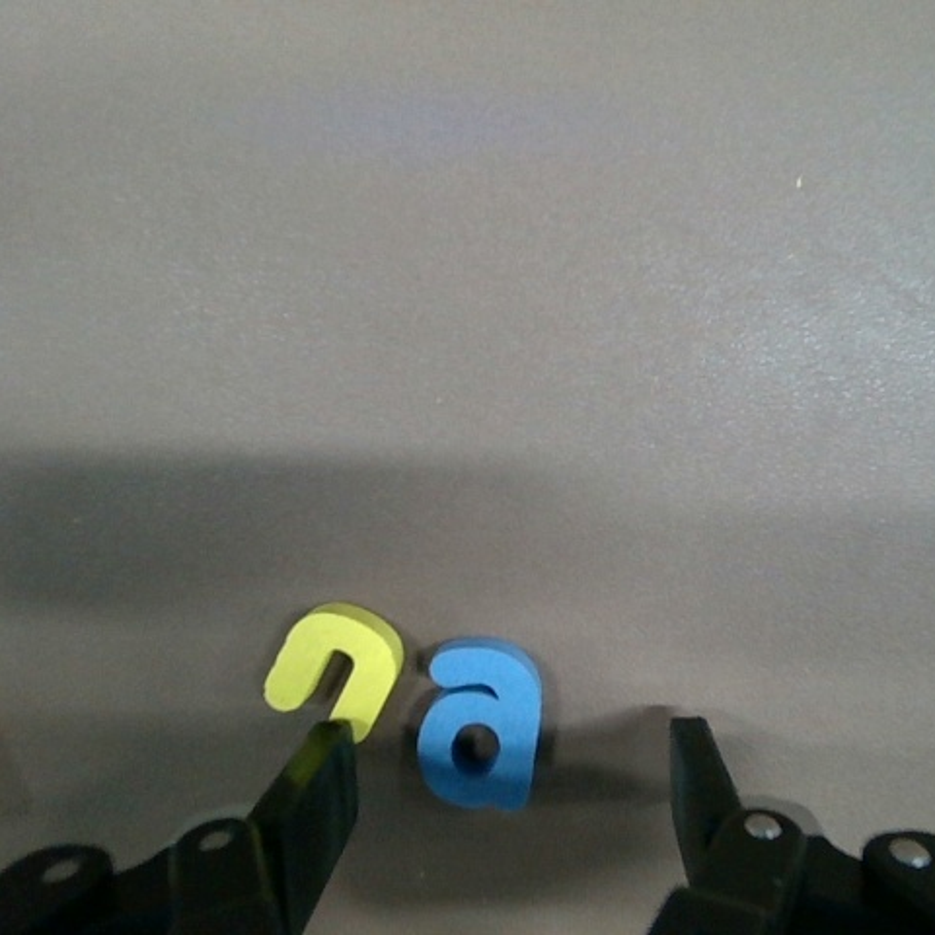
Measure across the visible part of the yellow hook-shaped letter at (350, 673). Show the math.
True size: about 2.3 cm
Endpoints: (284, 641), (389, 693)
Size in pixels = sqrt((389 - 284)^2 + (693 - 641)^2) = 117 px
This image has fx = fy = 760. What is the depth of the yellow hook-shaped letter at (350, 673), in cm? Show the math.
Depth = focal length * true size / size in pixels = 760 * 2.3 / 117 = 14.9 cm
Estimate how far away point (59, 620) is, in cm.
15.9
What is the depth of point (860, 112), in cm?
15.3
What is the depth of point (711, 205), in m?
0.154
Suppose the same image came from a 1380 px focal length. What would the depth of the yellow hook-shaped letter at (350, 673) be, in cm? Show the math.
Depth = focal length * true size / size in pixels = 1380 * 2.3 / 117 = 27.1 cm
